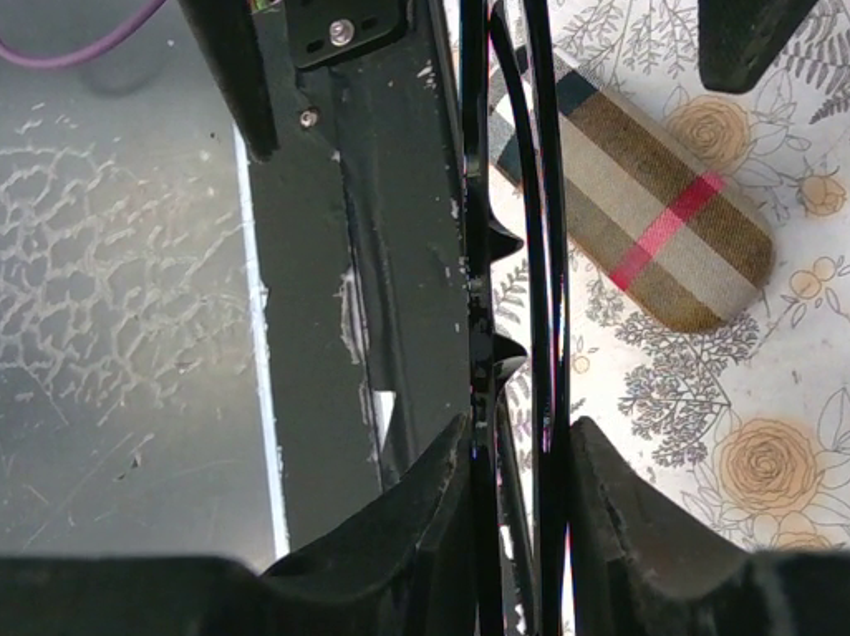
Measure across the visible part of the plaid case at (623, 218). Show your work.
Real size ≈ 5.6 cm
Endpoints: (592, 257), (680, 148)
Size in pixels = sqrt((680 - 592)^2 + (257 - 148)^2) = 140 px
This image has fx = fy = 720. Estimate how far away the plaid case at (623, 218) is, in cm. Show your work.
Depth = focal length * real size / size in pixels = 720 * 5.6 / 140 = 28.8 cm
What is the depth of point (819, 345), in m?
0.295
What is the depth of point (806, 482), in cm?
29.0
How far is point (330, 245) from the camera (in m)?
0.379
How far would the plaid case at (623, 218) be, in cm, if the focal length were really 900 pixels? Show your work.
Depth = focal length * real size / size in pixels = 900 * 5.6 / 140 = 36.0 cm
